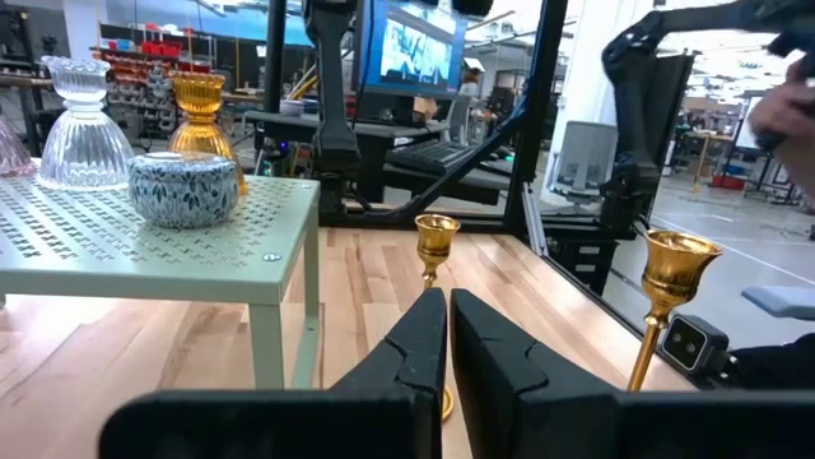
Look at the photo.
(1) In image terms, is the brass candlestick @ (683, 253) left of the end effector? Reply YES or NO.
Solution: NO.
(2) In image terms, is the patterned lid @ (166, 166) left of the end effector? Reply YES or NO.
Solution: YES.
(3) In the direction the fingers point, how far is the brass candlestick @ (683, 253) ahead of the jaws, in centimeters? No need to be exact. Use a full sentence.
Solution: Projected onto the approach axis, the distance from the fingertips to the brass candlestick @ (683, 253) comes to 7 centimeters.
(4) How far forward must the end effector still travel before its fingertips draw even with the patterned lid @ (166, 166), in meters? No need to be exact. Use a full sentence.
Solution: To be level with the patterned lid @ (166, 166), the gripper must still advance 0.15 meters.
